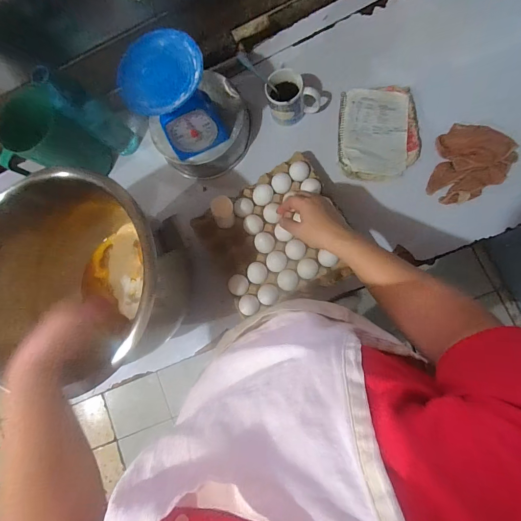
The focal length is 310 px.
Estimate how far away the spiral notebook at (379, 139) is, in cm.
69.6
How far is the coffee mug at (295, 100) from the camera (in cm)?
70.6
